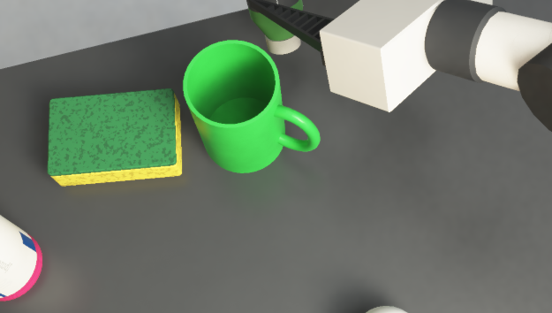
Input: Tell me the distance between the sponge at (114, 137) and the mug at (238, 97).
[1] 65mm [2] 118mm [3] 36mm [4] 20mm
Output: 2
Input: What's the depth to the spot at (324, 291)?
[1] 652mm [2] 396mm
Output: 1
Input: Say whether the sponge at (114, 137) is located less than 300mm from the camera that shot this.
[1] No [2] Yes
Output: 1
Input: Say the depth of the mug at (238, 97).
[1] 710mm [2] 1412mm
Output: 1
